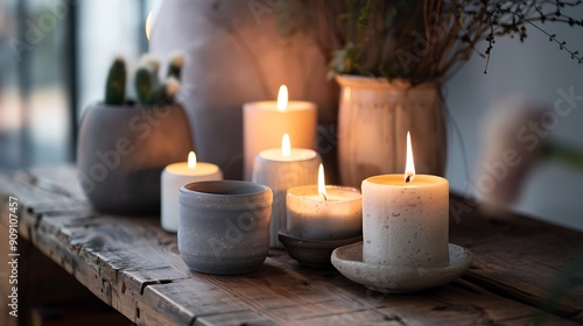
Depth check: which is nearer the camera, the small stone bowl at x=224, y=226 or the point at x=307, y=21?
small stone bowl at x=224, y=226
Measure the straight-line distance from the small stone bowl at x=224, y=226 to the point at x=307, y=21. Report lengths in centimeters.
36
Please estimate how far the point at x=522, y=134 lies from the lit candle at x=406, y=218. Report lengths in centimeters.
48
Determine whether the lit candle at x=406, y=218 or the cactus plant at x=145, y=82 is closer to the camera.
lit candle
How much more distant than the point at x=376, y=191 is the point at x=556, y=104? Report lengths in centimeters.
41
Not the pixel distance, the real one: how far is the point at x=376, y=191 from the cactus plant at x=145, y=82? Report lengths in centimeters.
38
How far away does the point at x=522, y=134 sit from the point where this was shot? Report lengths in centimeters.
154
